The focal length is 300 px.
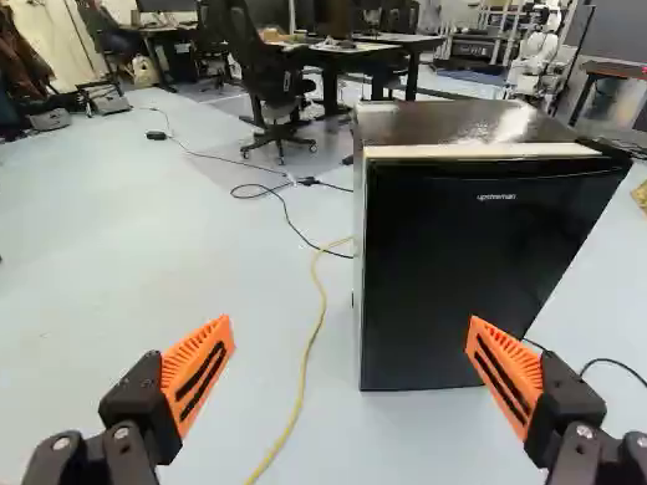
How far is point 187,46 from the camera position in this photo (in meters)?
4.91

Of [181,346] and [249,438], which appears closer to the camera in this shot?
[181,346]

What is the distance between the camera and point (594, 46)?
2.45m

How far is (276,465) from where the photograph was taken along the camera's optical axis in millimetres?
801

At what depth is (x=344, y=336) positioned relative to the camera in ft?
3.72

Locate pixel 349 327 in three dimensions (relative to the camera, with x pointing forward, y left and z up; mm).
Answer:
(1161, -103, -342)

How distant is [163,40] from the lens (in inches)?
189.37

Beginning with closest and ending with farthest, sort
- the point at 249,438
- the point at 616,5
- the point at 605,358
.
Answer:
the point at 249,438 → the point at 605,358 → the point at 616,5

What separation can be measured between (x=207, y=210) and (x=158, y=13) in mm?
3794

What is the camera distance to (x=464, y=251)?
1.940ft

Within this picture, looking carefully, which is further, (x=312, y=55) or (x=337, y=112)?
(x=337, y=112)

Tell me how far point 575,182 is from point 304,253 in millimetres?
1216

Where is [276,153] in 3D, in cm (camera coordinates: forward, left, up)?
(273.7, 40.4, 78.0)

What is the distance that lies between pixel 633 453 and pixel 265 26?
279.8cm

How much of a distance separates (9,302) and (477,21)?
697.6 centimetres

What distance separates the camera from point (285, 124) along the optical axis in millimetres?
3147

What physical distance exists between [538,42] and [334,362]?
2.99 metres

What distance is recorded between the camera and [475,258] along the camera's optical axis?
598 mm

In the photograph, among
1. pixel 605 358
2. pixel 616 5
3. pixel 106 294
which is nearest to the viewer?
pixel 605 358

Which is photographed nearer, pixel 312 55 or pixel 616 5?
pixel 312 55

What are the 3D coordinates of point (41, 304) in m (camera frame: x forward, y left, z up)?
(1.387, 1.237, -0.275)

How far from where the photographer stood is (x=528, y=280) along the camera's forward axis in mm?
635

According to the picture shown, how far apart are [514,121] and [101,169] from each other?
3.00 metres
